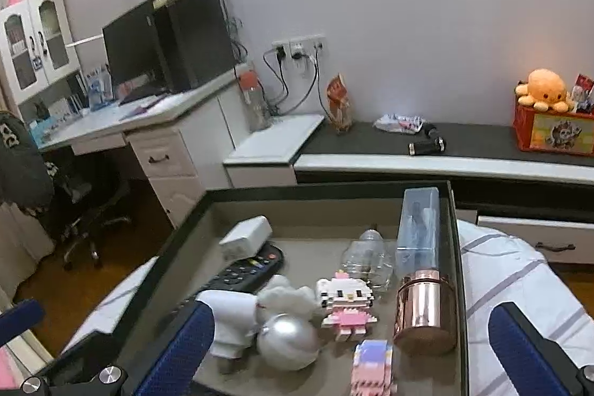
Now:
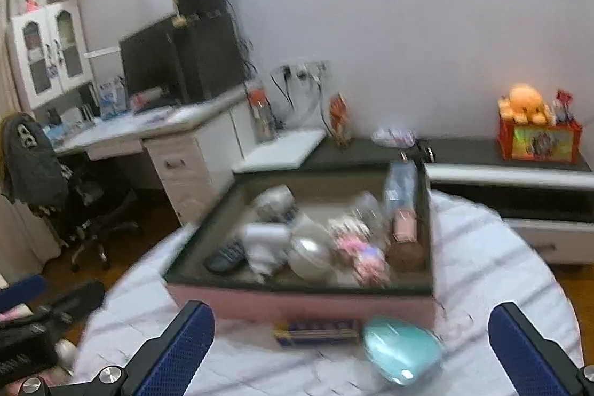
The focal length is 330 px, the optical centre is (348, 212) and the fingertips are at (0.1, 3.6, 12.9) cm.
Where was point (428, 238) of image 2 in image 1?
[456, 314]
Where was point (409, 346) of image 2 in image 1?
out of view
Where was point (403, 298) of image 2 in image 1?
out of view
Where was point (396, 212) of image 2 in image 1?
[412, 270]
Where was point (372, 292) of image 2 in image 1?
out of view
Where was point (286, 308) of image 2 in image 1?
out of view
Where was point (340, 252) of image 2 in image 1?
[332, 329]
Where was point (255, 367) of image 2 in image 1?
out of view
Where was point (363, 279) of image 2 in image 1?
out of view
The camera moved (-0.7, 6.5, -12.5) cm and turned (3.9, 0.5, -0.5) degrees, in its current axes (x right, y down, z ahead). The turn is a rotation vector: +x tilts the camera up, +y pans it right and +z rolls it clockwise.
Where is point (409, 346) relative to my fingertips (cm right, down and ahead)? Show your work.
Same point in image 1: out of view, so can't triangulate
Depth ≈ 24.5 cm
Right of the camera ≈ 4.8 cm
Down from the camera ≈ 10.8 cm
Offset = (right, down, depth) - fingertips = (4.8, 10.8, 24.5) - (0.1, 3.6, 12.9) = (4.7, 7.2, 11.6) cm
If I closed now, would that point be between the fingertips? no
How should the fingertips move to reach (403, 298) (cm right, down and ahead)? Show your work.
Same point in image 1: out of view, so can't triangulate
Depth ≈ 26.5 cm
Right of the camera ≈ 4.5 cm
Down from the camera ≈ 7.2 cm
Offset = (right, down, depth) - fingertips = (4.5, 7.2, 26.5) - (0.1, 3.6, 12.9) = (4.4, 3.6, 13.6) cm
If I closed now, would that point be between the fingertips? no
